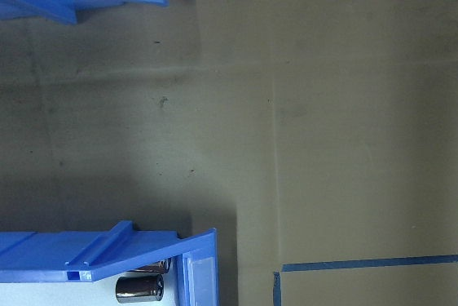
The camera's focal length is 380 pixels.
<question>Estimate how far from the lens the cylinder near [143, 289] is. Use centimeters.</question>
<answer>42</answer>
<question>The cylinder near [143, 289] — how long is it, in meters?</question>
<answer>0.05</answer>
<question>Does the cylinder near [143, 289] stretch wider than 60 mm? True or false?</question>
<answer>false</answer>
